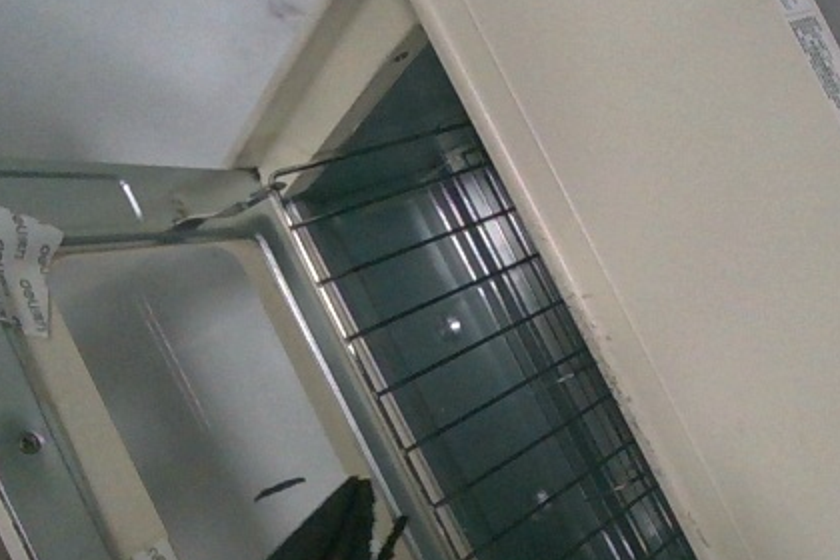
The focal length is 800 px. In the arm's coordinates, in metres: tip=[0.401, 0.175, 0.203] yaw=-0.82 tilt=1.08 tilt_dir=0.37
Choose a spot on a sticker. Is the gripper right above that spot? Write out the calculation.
Sticker: at (1, 251)
Going straight down, the gripper lands at: (343, 549)
Gap right in the picture: about -0.073 m
Gap up in the picture: about 0.073 m
Picture right, in the arm's axes = (cos(yaw), sin(yaw)) = (cos(-0.82), sin(-0.82)) = (0.682, -0.731)
Picture up, in the arm's axes = (-sin(yaw), cos(yaw)) = (0.731, 0.682)
Move = gap right * picture right + gap up * picture up = -0.073 * (0.682, -0.731) + 0.073 * (0.731, 0.682) = (0.004, 0.103) m
Goal = tip + move = (0.401, 0.175) + (0.004, 0.103) = (0.405, 0.278) m
Length of the move = sqrt(0.004^2 + 0.103^2) = 0.103 m
Lined up (within 0.02 m)? 0.103 >= 0.02, so no
